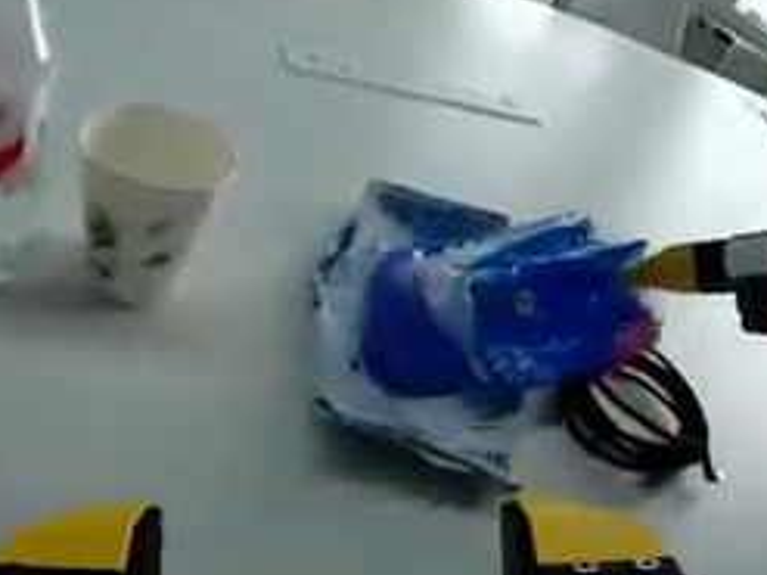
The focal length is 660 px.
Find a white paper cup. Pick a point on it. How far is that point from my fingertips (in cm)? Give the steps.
Where the fingertips would meet: at (320, 476), depth ~ 12.4 cm
White paper cup: at (159, 150), depth ~ 31.1 cm
Ahead = object depth - fingertip depth = 31.1 - 12.4 = 18.7 cm
Right of the fingertips ~ -8.2 cm
Down from the fingertips ~ -8.5 cm
Distance = sqrt(ahead**2 + right**2 + down**2) = sqrt(18.7**2 + (-8.2)**2 + (-8.5)**2) = 22.1 cm
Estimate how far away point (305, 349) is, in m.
0.327
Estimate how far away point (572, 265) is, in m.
0.339
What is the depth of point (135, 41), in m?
0.541
